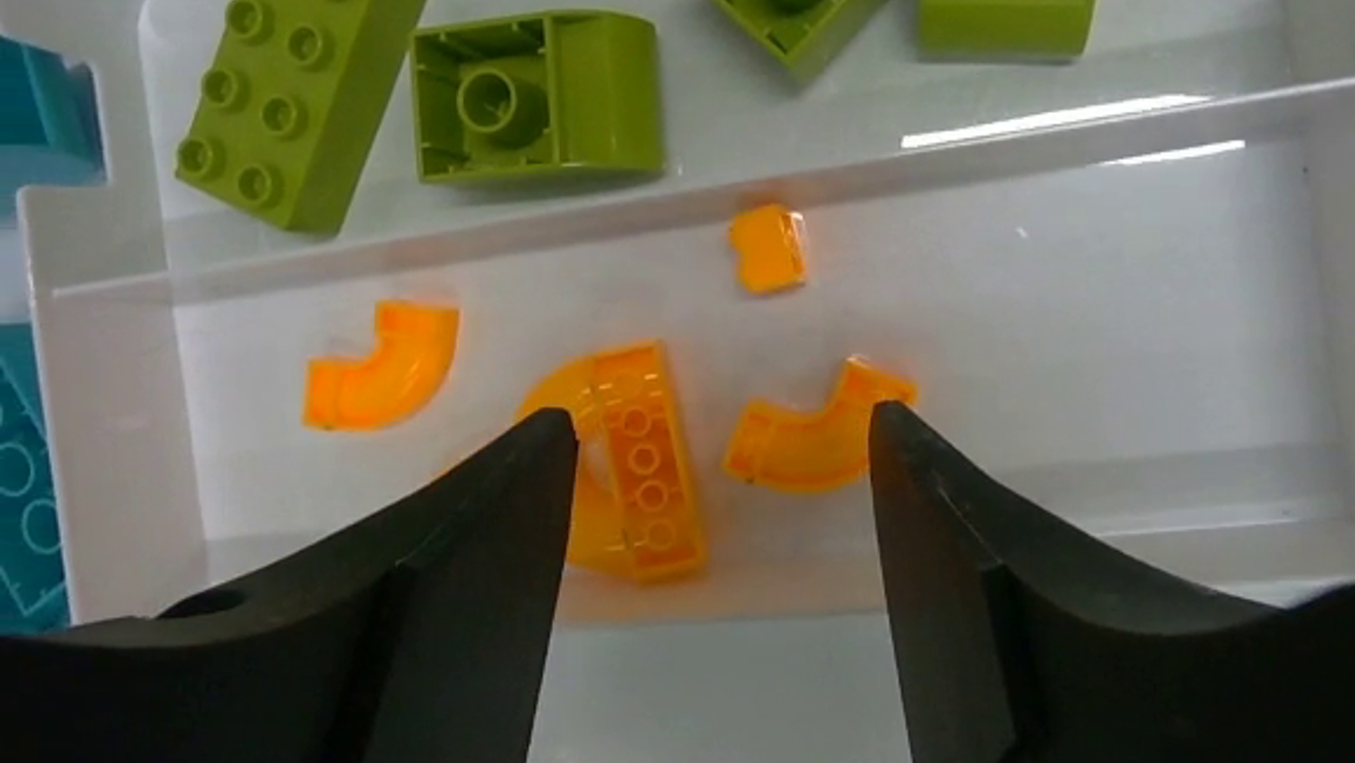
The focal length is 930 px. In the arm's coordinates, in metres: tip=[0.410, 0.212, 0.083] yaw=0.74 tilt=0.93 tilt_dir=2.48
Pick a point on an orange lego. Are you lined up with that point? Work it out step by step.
Orange lego: pixel (803, 452)
Spot straight below the gripper: (775, 407)
Error right in the image ≈ 0.006 m
Error up in the image ≈ -0.010 m
Image right, in the arm's axes = (cos(yaw), sin(yaw)) = (cos(0.74), sin(0.74)) = (0.738, 0.674)
Image up, in the arm's axes = (-sin(yaw), cos(yaw)) = (-0.674, 0.738)
Move = error right * image right + error up * image up = 0.006 * (0.738, 0.674) + (-0.010) * (-0.674, 0.738) = (0.011, -0.003) m
New position = tip + move = (0.410, 0.212) + (0.011, -0.003) = (0.421, 0.209) m
Length of the move = sqrt(0.011^2 + (-0.003)^2) = 0.011 m
Lined up (within 0.02 m)? 0.011 < 0.02, so yes
